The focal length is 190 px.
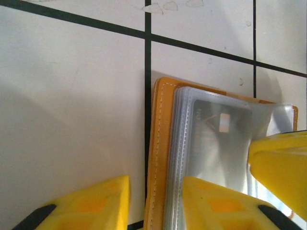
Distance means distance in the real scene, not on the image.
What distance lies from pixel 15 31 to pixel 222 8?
4.97 inches

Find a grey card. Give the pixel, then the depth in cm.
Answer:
(220, 134), 11.2 cm

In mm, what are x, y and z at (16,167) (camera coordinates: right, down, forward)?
(-52, 20, 72)

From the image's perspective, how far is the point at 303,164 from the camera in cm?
8.6

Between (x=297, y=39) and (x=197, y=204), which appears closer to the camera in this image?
(x=197, y=204)

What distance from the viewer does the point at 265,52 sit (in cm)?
16.0

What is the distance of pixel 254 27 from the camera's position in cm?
15.2

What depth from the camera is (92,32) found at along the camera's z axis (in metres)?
0.09

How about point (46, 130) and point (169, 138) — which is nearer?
point (46, 130)

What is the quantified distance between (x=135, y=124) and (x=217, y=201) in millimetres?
51

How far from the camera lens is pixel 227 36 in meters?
0.14

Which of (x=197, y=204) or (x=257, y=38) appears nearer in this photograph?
(x=197, y=204)

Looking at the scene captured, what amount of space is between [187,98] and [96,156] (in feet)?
0.17

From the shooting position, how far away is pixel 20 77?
7.2 centimetres

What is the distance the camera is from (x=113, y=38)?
91mm

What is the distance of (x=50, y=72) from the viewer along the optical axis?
0.08 m

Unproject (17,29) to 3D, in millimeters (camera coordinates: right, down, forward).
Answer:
(-51, -33, 72)

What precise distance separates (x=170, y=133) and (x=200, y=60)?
54 millimetres
